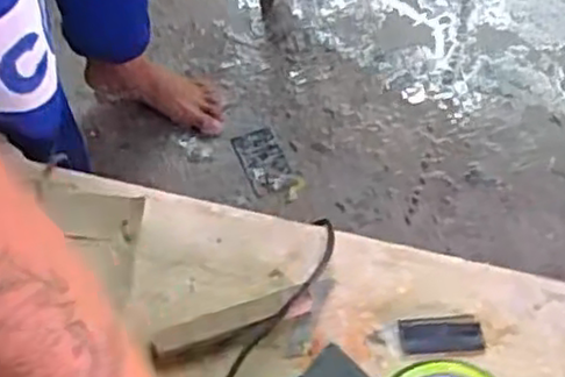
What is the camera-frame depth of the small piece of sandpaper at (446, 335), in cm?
66.6
